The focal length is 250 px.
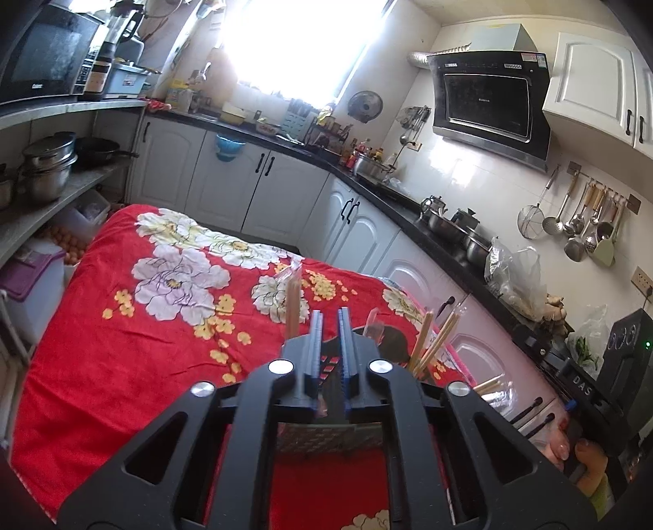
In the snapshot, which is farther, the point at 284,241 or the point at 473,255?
the point at 284,241

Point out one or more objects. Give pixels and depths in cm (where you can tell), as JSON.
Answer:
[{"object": "clear plastic sleeve", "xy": [292, 302]}, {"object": "dark perforated utensil basket", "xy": [327, 438], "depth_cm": 19.1}]

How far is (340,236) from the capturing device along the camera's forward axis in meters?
1.318

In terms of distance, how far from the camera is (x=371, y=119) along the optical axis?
6.293 feet

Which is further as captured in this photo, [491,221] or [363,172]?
[363,172]

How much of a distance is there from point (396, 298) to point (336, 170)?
1.049 metres

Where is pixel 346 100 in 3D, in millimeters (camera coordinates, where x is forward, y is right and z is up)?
(1802, 170, 1336)

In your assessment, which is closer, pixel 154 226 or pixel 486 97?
pixel 154 226

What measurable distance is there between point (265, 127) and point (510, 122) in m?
1.561

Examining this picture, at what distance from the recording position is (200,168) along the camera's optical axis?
4.230 feet

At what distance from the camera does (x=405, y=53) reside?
165.1cm

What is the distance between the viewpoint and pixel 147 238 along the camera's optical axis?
0.367m

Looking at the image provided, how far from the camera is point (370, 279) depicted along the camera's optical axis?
0.641 metres

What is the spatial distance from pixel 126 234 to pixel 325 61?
6.960ft

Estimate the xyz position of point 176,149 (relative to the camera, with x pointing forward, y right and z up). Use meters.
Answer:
(1.174, -0.870, 0.649)

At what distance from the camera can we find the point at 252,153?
1.348 m

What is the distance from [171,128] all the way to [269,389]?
5.135 ft

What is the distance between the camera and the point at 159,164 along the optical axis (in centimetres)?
118.2
